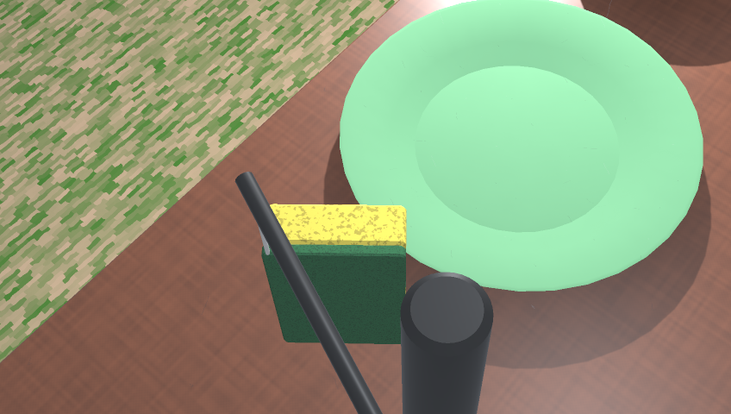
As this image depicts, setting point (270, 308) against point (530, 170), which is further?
point (530, 170)

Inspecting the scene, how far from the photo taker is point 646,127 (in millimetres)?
692

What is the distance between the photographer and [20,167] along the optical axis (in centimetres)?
170.2

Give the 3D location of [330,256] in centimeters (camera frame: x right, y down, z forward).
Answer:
(-1.7, 2.4, 45.9)

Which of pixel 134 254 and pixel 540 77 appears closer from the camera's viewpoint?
pixel 134 254

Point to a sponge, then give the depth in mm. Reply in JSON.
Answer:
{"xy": [344, 270], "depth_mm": 470}

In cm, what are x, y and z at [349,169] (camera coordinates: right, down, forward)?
(-1.1, -2.6, 67.0)

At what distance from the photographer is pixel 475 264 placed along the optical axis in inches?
24.88

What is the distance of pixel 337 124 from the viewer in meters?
0.718

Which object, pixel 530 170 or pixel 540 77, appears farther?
pixel 540 77

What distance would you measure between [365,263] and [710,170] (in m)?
0.336

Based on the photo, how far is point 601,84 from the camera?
28.28 inches

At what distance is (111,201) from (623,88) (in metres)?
1.142

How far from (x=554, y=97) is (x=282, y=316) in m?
0.308

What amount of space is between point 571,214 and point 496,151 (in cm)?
7.3

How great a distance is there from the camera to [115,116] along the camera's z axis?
5.753ft

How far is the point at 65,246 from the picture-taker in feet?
5.293

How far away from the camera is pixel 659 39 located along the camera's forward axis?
0.748m
